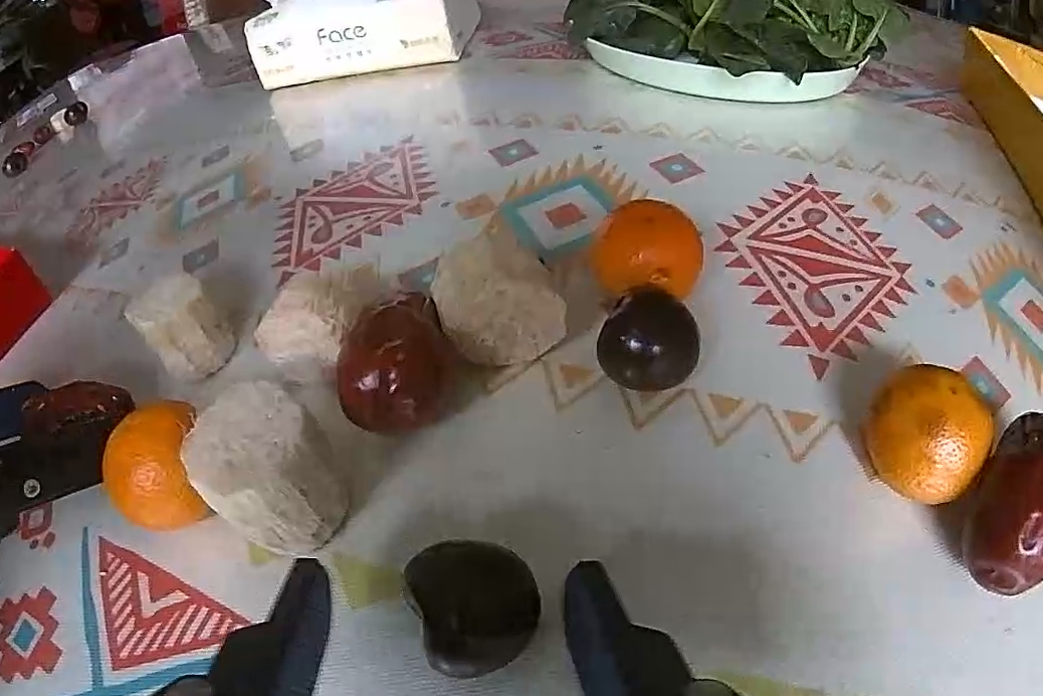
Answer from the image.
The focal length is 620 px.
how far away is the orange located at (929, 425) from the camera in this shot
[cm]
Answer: Approximately 10.2 centimeters
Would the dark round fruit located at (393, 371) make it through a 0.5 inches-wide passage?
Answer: No
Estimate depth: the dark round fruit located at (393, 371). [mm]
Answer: Approximately 144 millimeters
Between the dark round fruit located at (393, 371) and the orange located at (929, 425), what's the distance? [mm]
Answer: Approximately 124 millimeters
